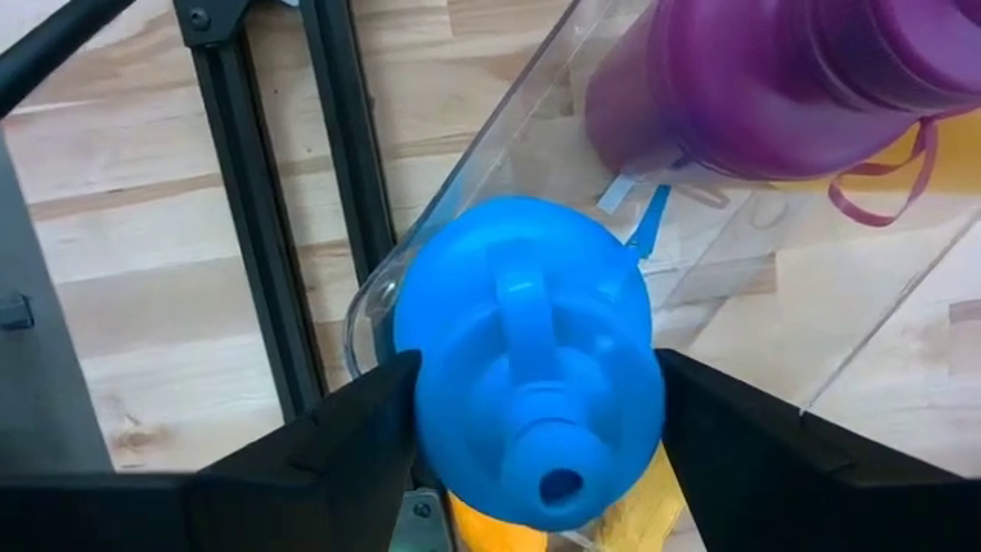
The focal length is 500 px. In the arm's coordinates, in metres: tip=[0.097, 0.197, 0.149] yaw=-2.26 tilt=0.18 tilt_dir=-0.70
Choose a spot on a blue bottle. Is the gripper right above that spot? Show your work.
Blue bottle: pixel (528, 353)
Going straight down, the gripper lands at: (540, 366)
Gap right in the image ≈ -0.005 m
Gap up in the image ≈ 0.013 m
Image right, in the arm's axes = (cos(yaw), sin(yaw)) = (cos(-2.26), sin(-2.26)) = (-0.636, -0.772)
Image up, in the arm's axes = (-sin(yaw), cos(yaw)) = (0.772, -0.636)
Move = gap right × image right + gap up × image up = -0.005 × (-0.636, -0.772) + 0.013 × (0.772, -0.636) = (0.013, -0.004) m
Goal = tip + move = (0.097, 0.197) + (0.013, -0.004) = (0.110, 0.193) m
Distance to move = √(0.013² + (-0.004)²) = 0.014 m
Lined up (within 0.02 m)? 0.014 < 0.02, so yes
